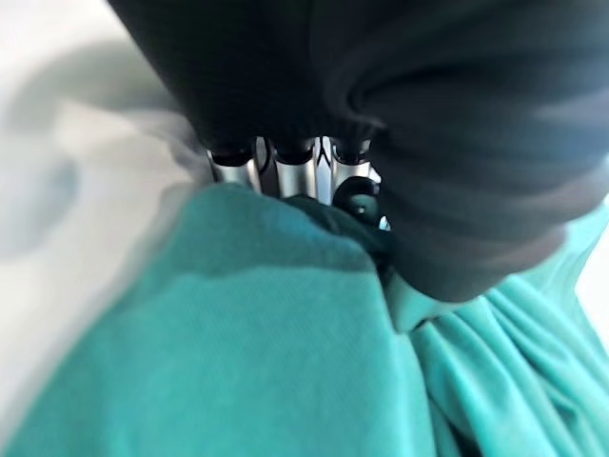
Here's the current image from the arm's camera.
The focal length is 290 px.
Find out if the surface at (53, 168) is farther than 12 inches from the camera
True or false?
Answer:
False
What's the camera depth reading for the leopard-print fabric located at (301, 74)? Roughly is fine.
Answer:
I don't see the leopard-print fabric anywhere in the frame.
What's the distance from my viewpoint to the green fabric located at (247, 363)? Roughly is fine.
Answer:
About 4 inches
